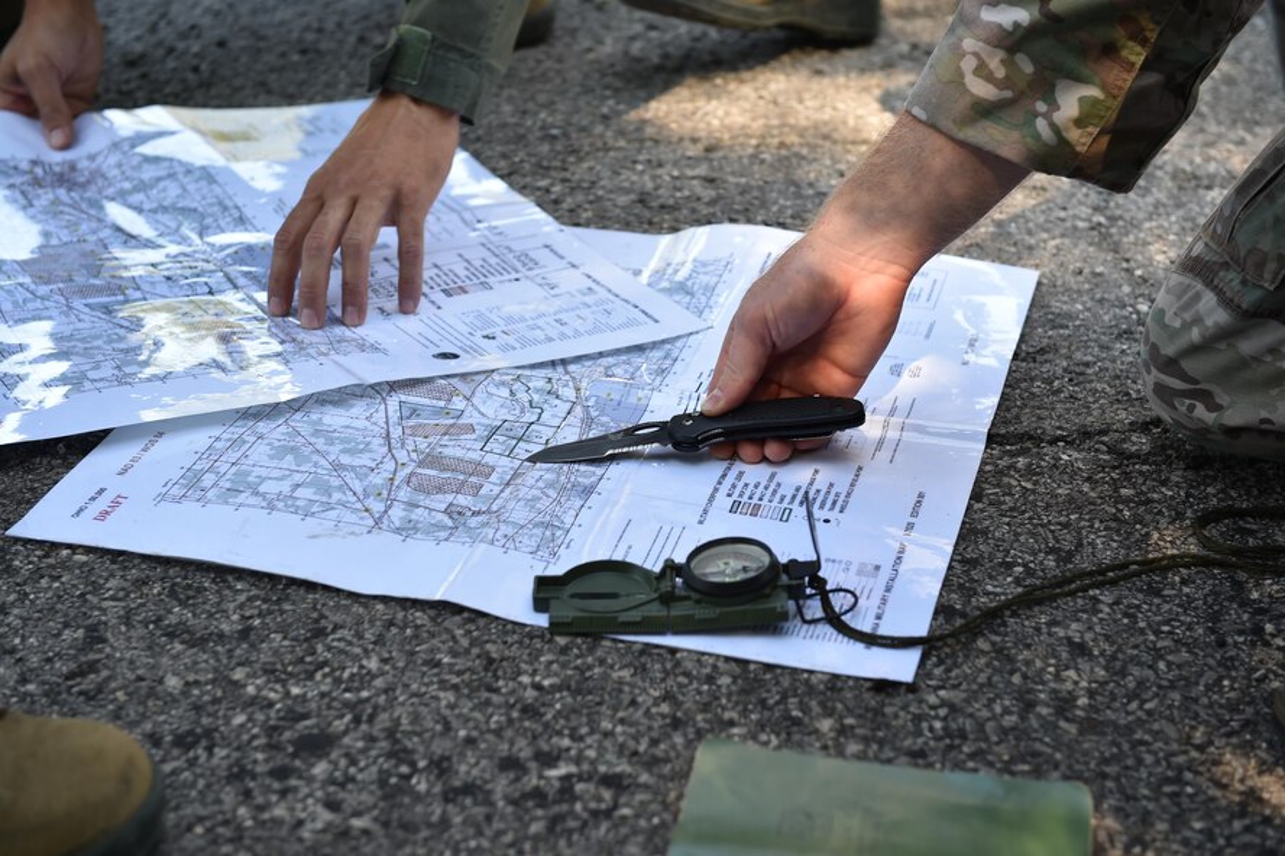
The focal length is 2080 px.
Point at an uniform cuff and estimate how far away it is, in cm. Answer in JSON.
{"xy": [434, 71], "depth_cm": 138.5}
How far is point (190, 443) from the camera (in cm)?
117.8
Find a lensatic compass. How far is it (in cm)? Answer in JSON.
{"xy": [686, 590], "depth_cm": 104.8}
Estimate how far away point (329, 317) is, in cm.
129.1
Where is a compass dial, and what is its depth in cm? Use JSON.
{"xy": [731, 567], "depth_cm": 105.0}
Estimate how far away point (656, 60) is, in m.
1.868
